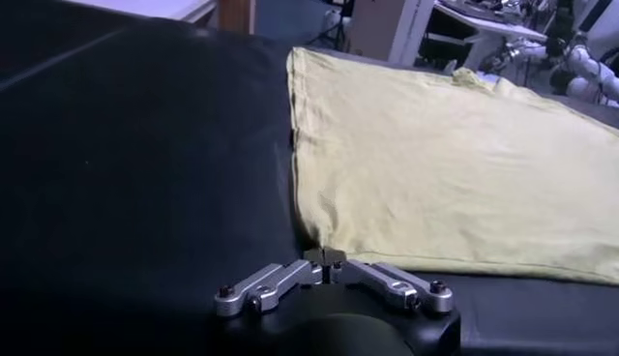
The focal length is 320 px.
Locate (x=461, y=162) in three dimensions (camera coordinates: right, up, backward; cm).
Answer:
(18.3, 2.1, -38.2)

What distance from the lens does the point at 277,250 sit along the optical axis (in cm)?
23.4

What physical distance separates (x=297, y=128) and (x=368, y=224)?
15.6cm

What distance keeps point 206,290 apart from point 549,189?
15.49 inches

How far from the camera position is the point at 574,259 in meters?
0.278

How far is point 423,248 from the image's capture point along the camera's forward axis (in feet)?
0.842

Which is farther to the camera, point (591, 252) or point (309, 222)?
point (591, 252)

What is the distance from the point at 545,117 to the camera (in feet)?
1.849

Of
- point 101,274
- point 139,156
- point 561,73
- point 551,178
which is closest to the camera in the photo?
point 101,274

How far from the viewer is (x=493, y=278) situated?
24.8 centimetres

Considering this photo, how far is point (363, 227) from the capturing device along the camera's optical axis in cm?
26.3

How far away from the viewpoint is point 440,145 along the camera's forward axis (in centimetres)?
40.6

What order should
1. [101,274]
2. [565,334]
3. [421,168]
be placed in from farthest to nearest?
[421,168]
[565,334]
[101,274]

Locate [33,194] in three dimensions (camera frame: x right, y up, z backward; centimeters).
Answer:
(-20.1, -1.1, -22.9)

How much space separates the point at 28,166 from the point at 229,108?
0.654 feet

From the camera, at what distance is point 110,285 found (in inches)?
7.41

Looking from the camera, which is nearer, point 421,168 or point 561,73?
point 421,168

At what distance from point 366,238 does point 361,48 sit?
4.940 ft

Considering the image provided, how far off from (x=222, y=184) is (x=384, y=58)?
1196 millimetres

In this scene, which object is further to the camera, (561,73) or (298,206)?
(561,73)

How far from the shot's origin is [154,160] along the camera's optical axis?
28.6cm

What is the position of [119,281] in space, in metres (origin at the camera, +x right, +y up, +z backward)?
(-0.116, -0.062, -0.191)

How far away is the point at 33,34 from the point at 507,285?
64.9 centimetres
